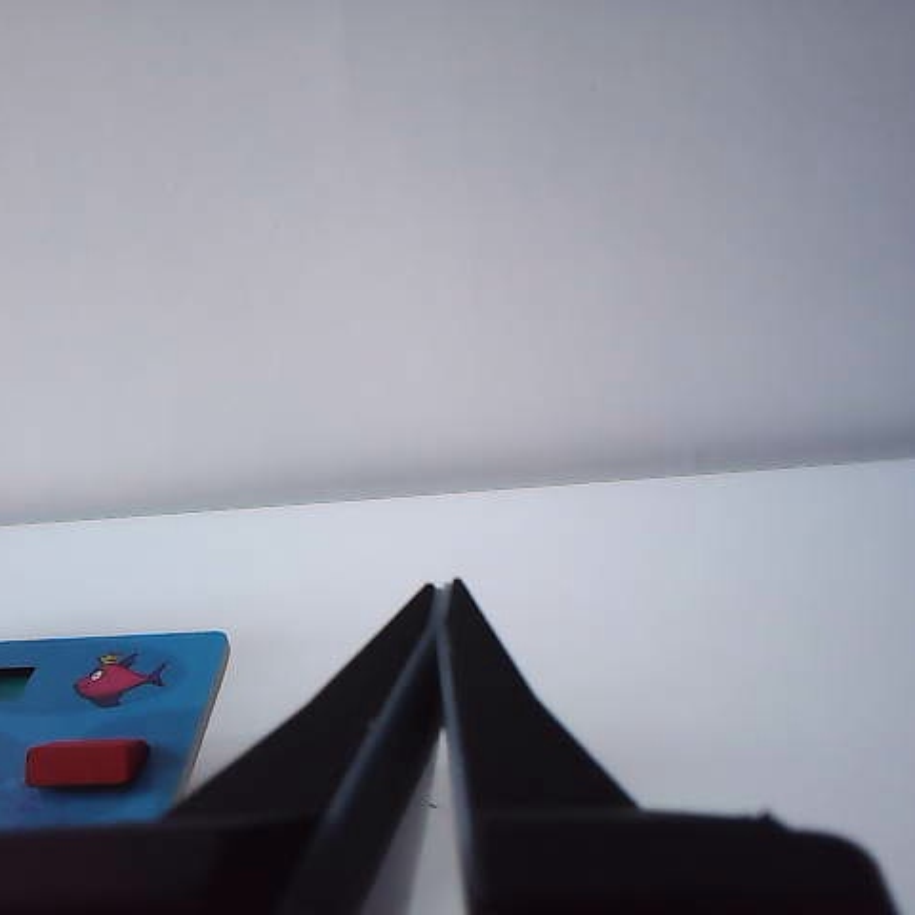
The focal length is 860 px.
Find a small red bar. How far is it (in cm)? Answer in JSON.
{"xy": [90, 761], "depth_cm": 26.4}
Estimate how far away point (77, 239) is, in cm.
56.7
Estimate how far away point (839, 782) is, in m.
0.329
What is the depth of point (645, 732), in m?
0.361
